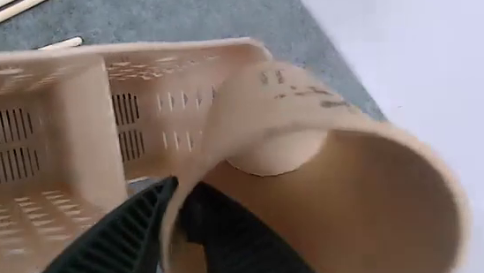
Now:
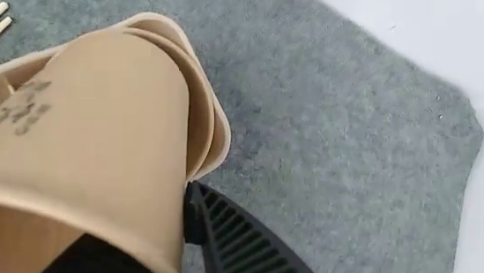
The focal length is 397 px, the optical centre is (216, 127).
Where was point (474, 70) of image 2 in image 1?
[461, 170]
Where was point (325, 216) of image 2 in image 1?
hidden
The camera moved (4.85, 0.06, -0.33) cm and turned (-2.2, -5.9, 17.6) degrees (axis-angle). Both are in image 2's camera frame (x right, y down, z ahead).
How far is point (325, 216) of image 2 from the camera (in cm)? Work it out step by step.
Match in image 1: hidden, so can't triangulate
Depth by eye ≈ 40.3 cm
